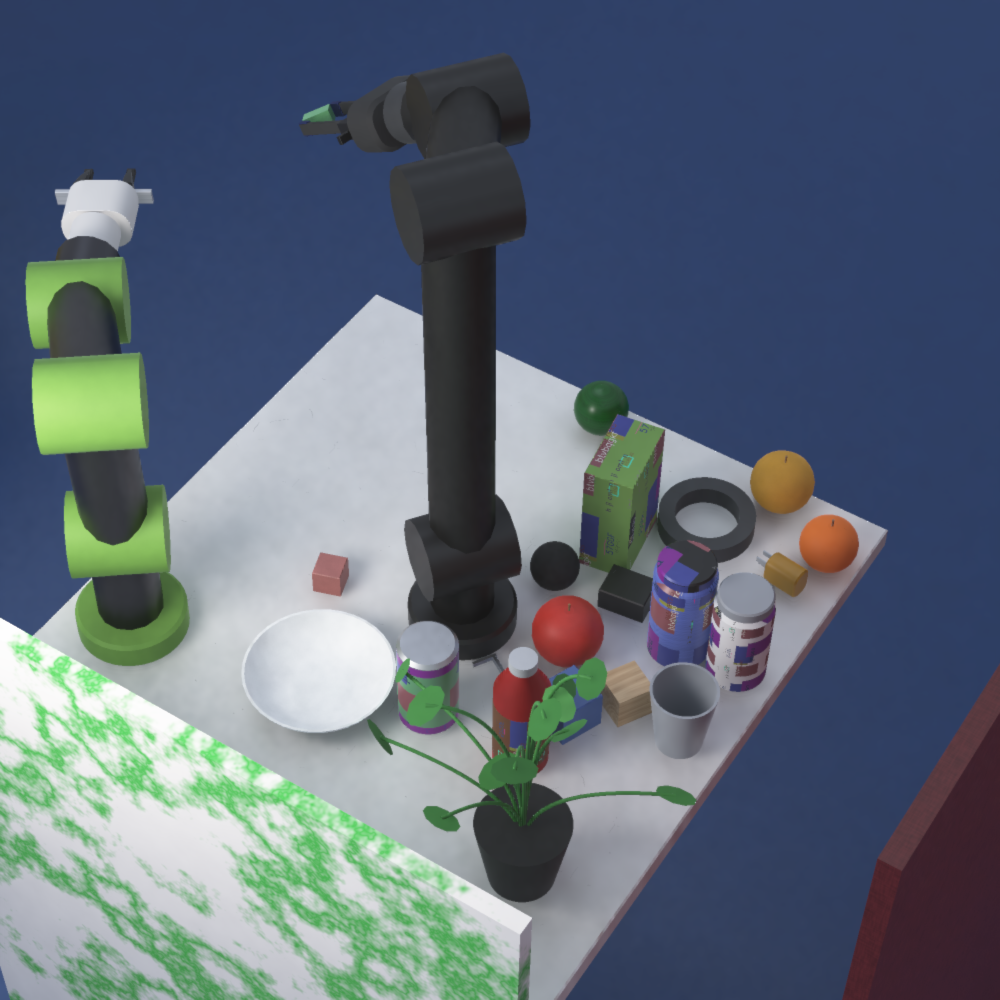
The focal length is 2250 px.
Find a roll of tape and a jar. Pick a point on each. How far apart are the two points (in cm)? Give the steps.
Roll of tape: pixel (712, 495), depth: about 265.1 cm
Jar: pixel (682, 603), depth: about 240.3 cm
Offset across the image: about 12.8 cm
Depth offset = 265.1 - 240.3 = 24.8 cm
Straight-line distance = sqrt(offset across the image^2 + depth offset^2) = sqrt(12.8^2 + 24.8^2) = 27.9 cm
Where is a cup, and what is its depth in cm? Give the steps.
Position in the image: (682, 708)
Opposite edges: (681, 662), (691, 756)
Size in the image = sqrt((691 - 681)^2 + (756 - 662)^2) = 95 px
Actual size: about 10.3 cm
Distance from the camera = focal length * actual size / size in the image = 2250 * 10.3 / 95 = 243.9 cm
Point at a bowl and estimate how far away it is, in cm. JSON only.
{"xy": [318, 670], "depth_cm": 248.4}
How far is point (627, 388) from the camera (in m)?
3.825
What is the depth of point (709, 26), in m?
4.507
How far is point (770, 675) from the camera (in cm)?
249.2
